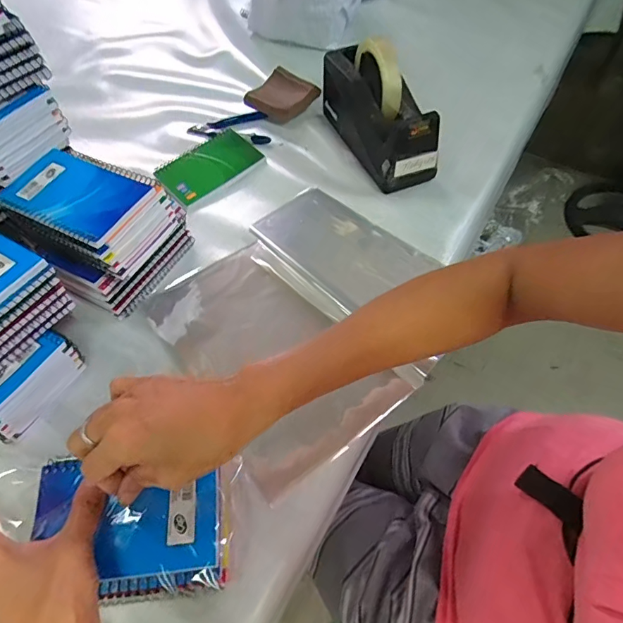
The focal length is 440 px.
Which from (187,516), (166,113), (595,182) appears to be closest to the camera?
(187,516)

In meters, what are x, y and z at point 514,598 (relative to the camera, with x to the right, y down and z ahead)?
(0.158, 0.224, 0.346)

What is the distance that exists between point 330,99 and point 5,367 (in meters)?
0.523

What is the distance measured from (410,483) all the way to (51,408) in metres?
0.417

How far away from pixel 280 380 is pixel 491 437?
312 mm

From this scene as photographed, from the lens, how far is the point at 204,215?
0.566 metres

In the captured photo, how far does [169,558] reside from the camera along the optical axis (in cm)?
29.3

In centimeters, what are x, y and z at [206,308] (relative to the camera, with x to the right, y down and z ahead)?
(-11.3, -0.3, 47.6)

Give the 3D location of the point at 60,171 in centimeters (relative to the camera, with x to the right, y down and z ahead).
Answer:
(-24.9, -13.9, 43.4)

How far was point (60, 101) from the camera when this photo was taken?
0.718 metres

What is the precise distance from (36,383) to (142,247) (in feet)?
0.514

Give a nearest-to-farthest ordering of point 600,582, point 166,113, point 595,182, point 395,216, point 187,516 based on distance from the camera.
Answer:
point 600,582 → point 187,516 → point 395,216 → point 166,113 → point 595,182

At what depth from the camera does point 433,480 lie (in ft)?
1.651

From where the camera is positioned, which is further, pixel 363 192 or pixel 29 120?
pixel 363 192

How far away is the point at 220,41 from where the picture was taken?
32.57 inches

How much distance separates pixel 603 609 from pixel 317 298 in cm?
33.7

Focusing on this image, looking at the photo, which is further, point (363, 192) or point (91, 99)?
point (91, 99)

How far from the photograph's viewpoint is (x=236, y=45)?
81.2 cm

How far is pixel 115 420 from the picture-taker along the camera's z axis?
0.263 metres

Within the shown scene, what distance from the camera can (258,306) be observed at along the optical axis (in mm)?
473

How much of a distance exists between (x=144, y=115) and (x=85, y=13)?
17.79 inches

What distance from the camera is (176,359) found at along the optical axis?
1.446 ft
